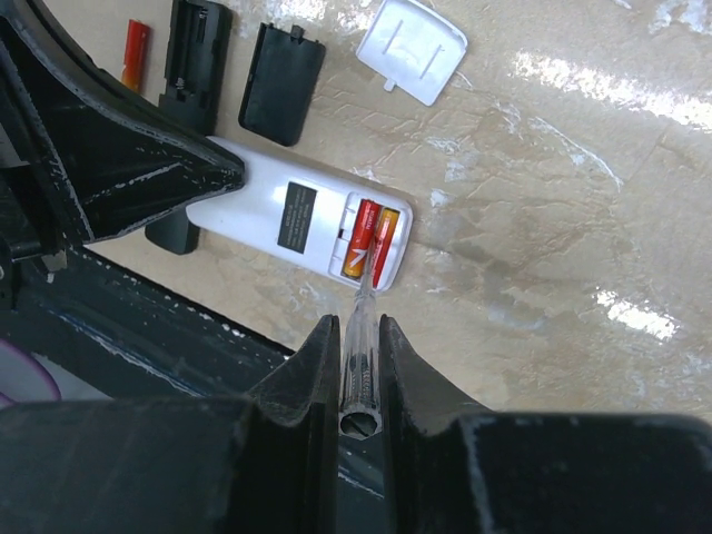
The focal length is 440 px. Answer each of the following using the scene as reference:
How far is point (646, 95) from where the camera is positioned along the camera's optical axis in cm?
18.6

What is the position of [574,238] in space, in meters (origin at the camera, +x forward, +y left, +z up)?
(0.210, -0.101, 0.017)

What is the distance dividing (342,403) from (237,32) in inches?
8.94

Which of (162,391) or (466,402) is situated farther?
(162,391)

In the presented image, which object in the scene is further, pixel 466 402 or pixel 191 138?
pixel 191 138

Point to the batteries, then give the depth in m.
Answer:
(369, 240), 0.235 m

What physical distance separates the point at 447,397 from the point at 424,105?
0.176m

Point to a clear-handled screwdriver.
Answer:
(358, 373)

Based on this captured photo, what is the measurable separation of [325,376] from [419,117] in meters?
0.168

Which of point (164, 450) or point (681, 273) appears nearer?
point (164, 450)

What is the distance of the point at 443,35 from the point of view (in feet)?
0.680

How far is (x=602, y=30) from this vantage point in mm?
186

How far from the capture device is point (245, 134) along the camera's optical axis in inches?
10.22

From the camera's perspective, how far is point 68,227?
0.183 m

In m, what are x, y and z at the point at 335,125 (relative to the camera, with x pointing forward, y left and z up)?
(0.239, 0.016, 0.081)

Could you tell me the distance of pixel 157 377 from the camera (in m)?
0.327

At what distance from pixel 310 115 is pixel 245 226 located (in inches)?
2.88

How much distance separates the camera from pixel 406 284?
0.810 feet

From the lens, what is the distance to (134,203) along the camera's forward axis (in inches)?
8.02
